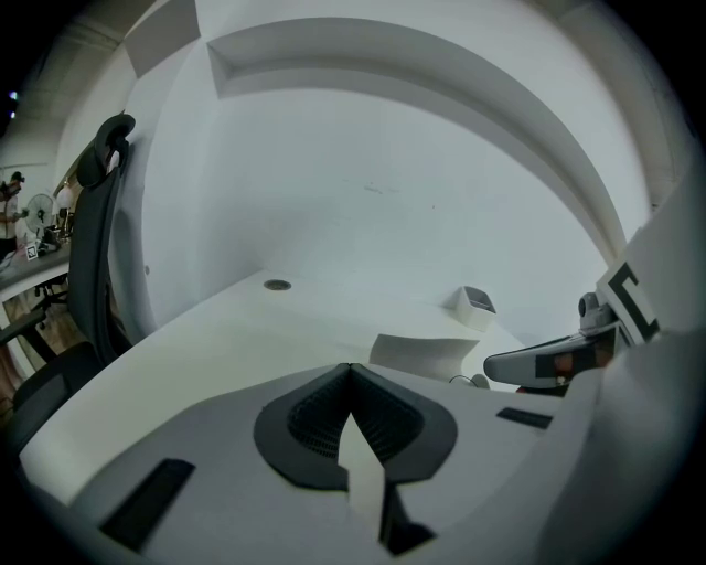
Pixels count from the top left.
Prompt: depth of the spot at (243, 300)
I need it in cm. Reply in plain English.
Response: In this image, the depth of the spot at (243, 300) is roughly 29.0 centimeters.

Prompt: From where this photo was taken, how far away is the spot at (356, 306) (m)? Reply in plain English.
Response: The camera sees the spot at (356, 306) at a depth of 0.378 meters.

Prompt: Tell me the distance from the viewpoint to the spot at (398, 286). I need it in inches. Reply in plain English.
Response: From the lens, the spot at (398, 286) is about 18.5 inches away.

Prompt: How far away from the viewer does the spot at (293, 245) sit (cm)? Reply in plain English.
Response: The spot at (293, 245) has a depth from the camera of 44.0 centimeters.

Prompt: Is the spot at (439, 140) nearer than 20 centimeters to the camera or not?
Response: no

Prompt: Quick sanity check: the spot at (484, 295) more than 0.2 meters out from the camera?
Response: yes

